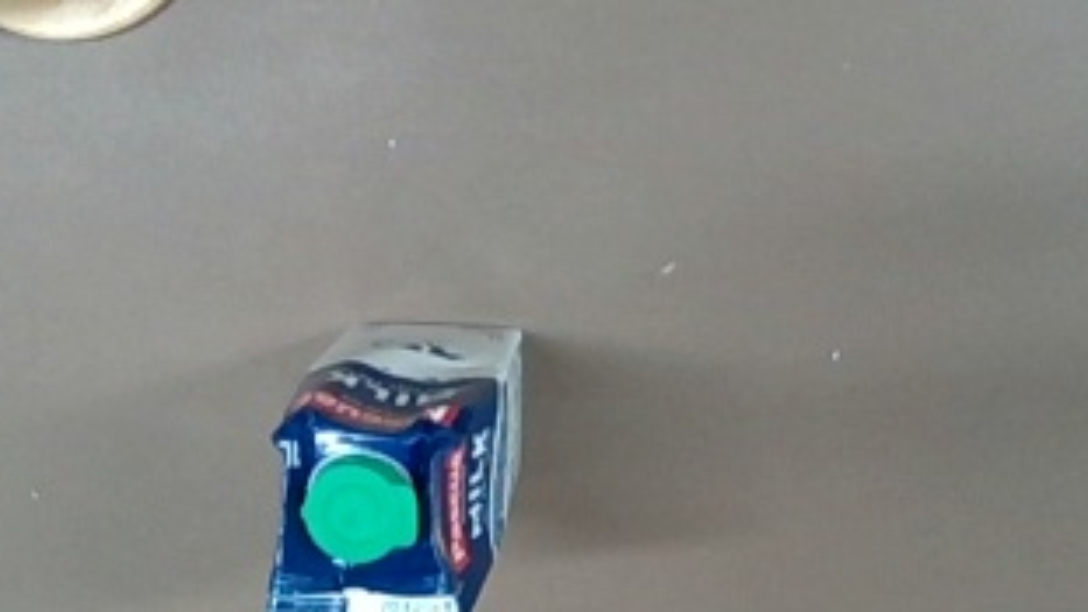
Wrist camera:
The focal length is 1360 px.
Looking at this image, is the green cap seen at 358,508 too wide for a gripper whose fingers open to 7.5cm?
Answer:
No.
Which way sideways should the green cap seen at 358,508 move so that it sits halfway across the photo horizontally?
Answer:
right
